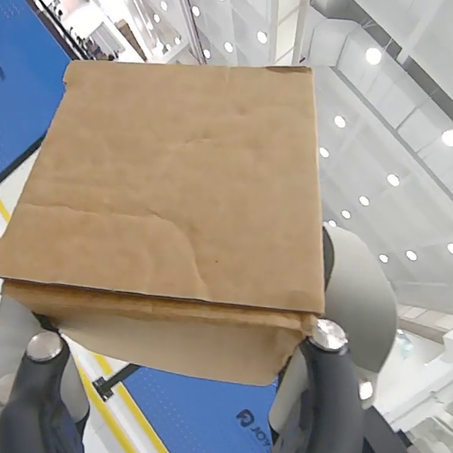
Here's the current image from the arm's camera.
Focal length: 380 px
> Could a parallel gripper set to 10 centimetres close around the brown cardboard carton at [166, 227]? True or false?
True
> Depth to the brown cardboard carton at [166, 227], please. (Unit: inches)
3.6 inches.
